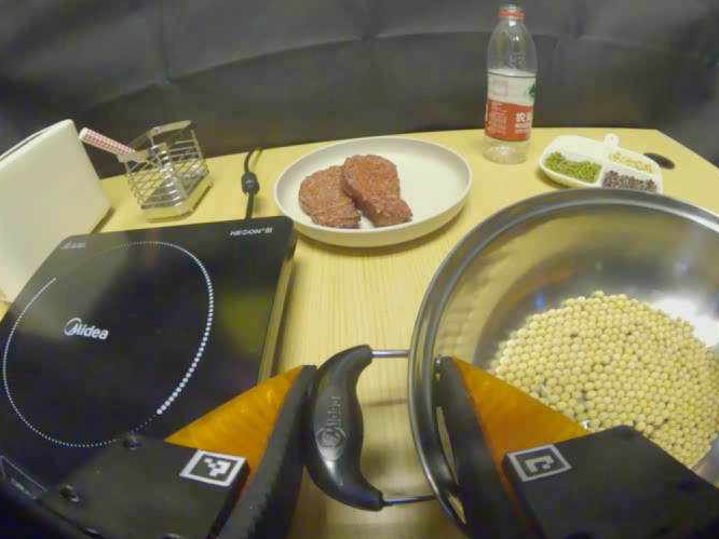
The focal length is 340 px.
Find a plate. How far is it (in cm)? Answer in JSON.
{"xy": [435, 170], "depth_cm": 39.5}
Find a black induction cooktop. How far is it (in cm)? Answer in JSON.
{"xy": [137, 332], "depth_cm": 16.8}
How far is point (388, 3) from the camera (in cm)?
41.7
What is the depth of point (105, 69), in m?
0.404
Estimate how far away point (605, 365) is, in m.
0.165
